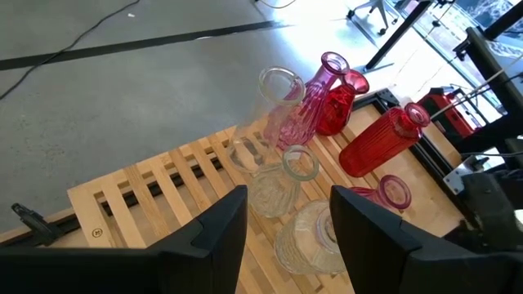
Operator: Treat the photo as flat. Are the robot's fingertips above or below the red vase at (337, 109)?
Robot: below
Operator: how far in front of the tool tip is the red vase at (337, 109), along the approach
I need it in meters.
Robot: roughly 0.289 m
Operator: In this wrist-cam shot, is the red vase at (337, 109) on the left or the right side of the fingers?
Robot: right
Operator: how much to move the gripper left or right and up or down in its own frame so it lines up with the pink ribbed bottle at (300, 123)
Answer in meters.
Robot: right by 0.037 m and down by 0.033 m
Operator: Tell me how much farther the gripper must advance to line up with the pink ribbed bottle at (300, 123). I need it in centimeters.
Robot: roughly 24.8 cm
